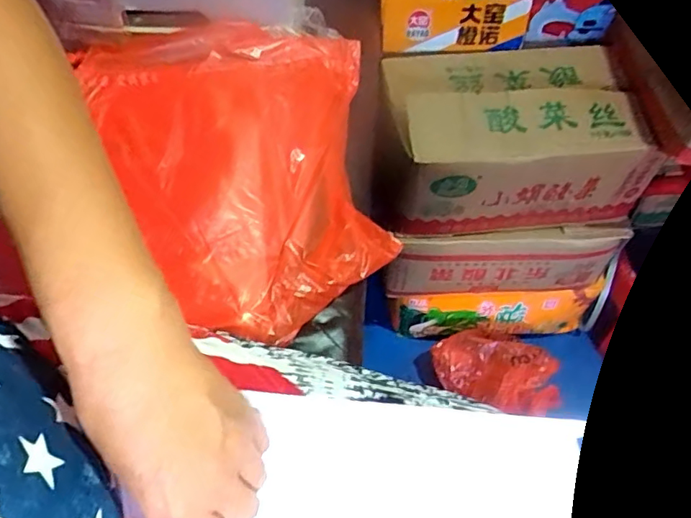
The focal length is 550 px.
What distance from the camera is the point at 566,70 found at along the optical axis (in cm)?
85.9

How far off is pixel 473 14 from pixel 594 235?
1.294ft

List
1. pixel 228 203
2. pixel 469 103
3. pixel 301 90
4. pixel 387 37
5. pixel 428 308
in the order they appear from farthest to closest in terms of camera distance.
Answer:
pixel 428 308 > pixel 387 37 > pixel 469 103 > pixel 301 90 > pixel 228 203

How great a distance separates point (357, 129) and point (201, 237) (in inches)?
11.75

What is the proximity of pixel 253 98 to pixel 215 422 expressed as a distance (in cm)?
38.5

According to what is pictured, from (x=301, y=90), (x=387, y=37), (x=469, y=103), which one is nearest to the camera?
(x=301, y=90)

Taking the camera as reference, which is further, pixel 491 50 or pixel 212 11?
pixel 491 50

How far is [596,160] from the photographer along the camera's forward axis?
0.741 meters

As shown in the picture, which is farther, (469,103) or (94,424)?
(469,103)

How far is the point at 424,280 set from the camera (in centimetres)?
94.3

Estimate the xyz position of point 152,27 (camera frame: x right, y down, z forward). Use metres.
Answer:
(-0.230, -0.276, 0.652)

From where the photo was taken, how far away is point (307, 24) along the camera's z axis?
0.707 meters

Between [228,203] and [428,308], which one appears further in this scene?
[428,308]

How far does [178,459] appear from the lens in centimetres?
25.8

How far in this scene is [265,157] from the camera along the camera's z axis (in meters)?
0.533

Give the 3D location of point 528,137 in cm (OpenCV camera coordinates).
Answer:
(25.0, -16.6, 74.6)

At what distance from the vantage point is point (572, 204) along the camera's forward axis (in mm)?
824

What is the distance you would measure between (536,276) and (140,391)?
79.9cm

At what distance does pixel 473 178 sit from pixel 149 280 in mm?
561

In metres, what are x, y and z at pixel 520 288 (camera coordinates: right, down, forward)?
(0.310, 0.053, 0.973)

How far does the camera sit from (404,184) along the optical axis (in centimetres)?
74.3

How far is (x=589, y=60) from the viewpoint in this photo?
2.868 ft

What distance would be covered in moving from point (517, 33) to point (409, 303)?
490 mm
